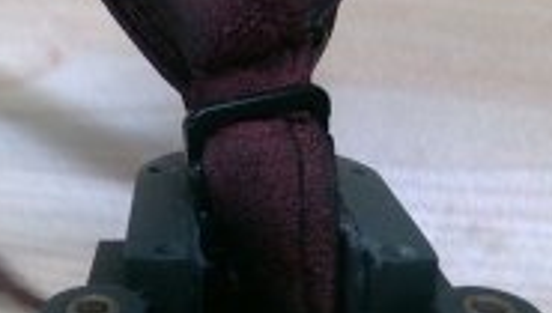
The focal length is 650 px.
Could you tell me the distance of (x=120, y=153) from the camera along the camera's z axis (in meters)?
0.173

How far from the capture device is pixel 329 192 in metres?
0.085

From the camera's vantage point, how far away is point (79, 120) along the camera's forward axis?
0.175 m

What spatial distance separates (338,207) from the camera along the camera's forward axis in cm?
8.7

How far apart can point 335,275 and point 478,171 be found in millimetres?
103

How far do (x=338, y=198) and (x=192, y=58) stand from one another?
0.027 metres

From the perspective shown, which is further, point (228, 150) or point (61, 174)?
point (61, 174)

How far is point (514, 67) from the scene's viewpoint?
183 millimetres

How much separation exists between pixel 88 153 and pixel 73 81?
2.2cm

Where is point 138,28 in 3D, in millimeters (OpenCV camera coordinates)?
(-19, -18, 90)

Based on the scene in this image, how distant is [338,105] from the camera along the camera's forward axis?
0.179 meters

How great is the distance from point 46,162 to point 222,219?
0.104 m

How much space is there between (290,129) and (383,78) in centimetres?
10.1

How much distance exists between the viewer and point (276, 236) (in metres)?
0.082

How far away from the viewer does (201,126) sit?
0.086 meters

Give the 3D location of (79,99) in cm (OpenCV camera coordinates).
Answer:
(-5.5, -1.6, 17.6)

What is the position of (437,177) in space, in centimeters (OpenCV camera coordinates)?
(4.1, 0.6, 17.5)

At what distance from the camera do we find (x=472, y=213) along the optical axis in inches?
6.81

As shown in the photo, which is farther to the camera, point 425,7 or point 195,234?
point 425,7

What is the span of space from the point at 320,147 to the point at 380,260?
0.69 inches

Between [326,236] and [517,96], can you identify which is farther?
[517,96]
